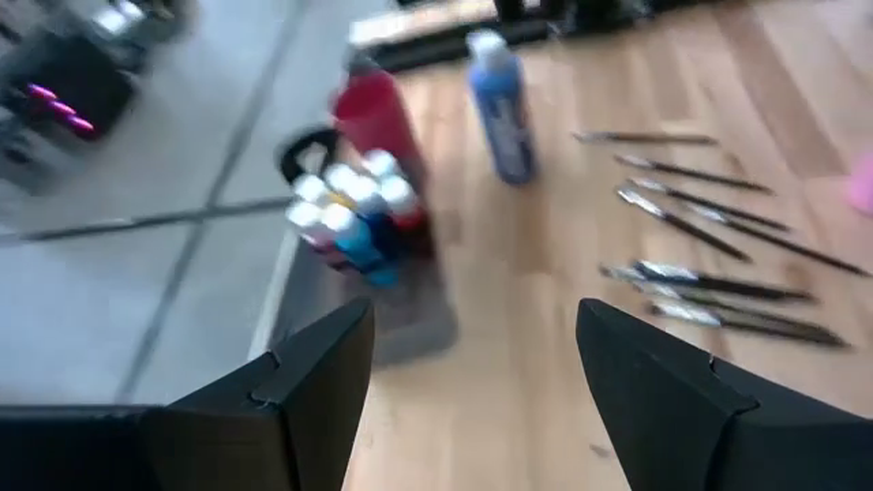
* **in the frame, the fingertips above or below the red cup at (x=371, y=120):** below
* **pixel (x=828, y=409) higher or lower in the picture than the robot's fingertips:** lower
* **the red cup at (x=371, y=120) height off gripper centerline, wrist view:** up by 3 cm
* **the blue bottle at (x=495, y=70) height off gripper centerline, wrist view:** up by 7 cm
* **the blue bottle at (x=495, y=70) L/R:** right
